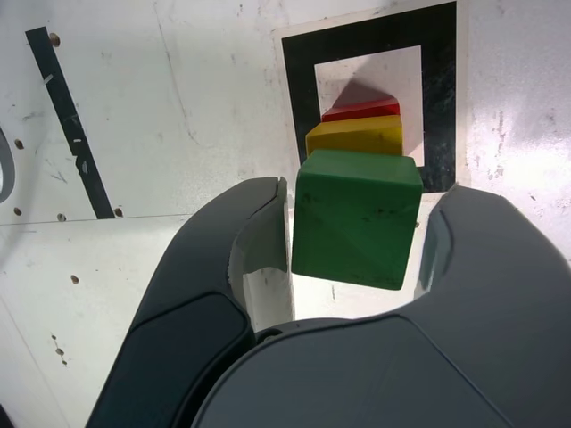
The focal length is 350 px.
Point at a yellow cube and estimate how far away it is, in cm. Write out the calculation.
Pixel: (369, 134)
Edges: (306, 135), (401, 135)
Size in pixels = 401 - 306 = 95 px
Physical size: about 3.9 cm
Distance from the camera = focal length * physical size / size in pixels = 350 * 3.9 / 95 = 14.4 cm
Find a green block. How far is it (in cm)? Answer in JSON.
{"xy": [358, 200], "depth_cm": 10.6}
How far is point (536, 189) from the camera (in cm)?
20.7
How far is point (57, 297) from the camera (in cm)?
36.0
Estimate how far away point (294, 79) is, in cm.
21.9
